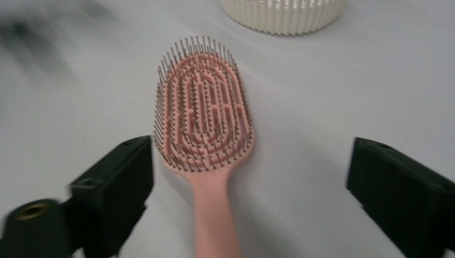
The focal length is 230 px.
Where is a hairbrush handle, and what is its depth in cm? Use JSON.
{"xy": [217, 243], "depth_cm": 11.8}
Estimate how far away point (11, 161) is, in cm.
19.1
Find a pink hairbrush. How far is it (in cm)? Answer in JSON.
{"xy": [204, 132], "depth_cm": 17.1}
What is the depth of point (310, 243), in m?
0.14
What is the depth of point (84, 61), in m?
0.26
